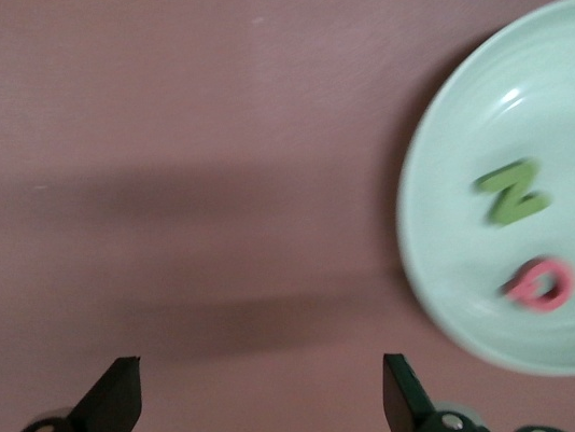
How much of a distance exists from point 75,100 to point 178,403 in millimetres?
186

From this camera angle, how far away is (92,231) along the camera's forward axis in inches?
9.15

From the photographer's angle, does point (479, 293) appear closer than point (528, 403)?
Yes

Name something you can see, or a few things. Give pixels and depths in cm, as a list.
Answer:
- pink-red letter (540, 283): 24.3 cm

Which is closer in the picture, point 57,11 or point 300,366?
point 57,11

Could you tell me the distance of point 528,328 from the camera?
0.245 m

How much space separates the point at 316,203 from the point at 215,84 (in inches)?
3.27

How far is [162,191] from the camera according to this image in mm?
229

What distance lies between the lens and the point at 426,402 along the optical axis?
0.115 m

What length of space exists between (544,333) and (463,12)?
7.42 inches

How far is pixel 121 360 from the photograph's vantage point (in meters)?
0.141

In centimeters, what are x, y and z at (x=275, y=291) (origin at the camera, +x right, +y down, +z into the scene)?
(-0.7, 4.4, 24.4)

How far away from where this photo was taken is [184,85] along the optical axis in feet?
0.712

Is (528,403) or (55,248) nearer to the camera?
(55,248)

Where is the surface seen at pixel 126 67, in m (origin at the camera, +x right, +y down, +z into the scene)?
(-0.083, -0.077, 0.214)

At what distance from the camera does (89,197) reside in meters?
0.228

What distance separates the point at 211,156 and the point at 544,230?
0.194 m

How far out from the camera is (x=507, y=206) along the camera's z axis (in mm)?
230
